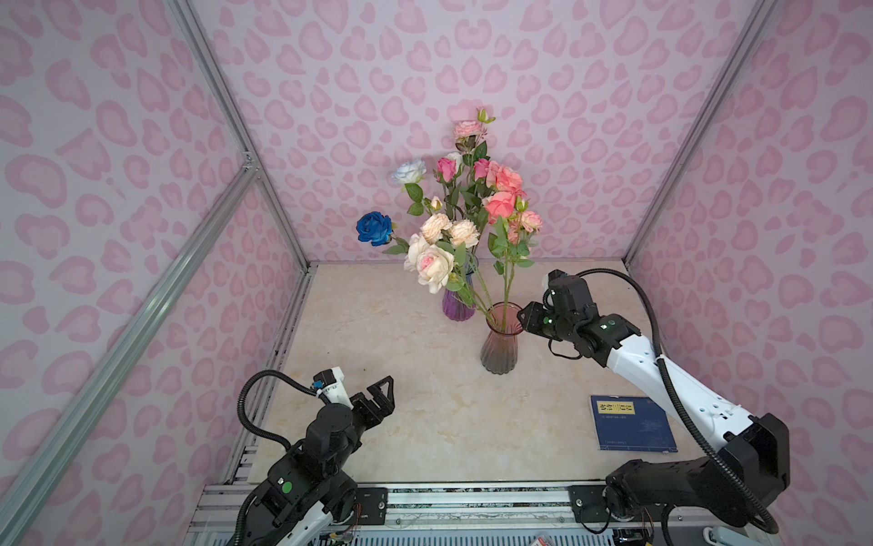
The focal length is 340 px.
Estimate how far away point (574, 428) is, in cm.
85.7
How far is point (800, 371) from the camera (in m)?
0.672
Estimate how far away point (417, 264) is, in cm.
65.0
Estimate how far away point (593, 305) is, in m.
0.611
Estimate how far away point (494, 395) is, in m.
0.915
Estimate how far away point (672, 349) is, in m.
1.051
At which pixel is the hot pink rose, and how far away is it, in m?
(480, 167), 0.828 m
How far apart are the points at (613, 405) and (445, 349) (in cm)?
46.9
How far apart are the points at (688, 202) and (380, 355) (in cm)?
98.9
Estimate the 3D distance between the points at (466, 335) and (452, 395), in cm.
19.4
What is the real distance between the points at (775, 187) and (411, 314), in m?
0.940
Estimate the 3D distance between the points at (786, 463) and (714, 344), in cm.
54.9
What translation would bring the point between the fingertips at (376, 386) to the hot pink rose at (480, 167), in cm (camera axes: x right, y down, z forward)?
23.7, -51.1, 7.1
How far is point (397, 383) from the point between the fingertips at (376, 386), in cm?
19.8
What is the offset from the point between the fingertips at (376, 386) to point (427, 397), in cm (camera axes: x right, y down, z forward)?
10.2, 7.5, 15.7
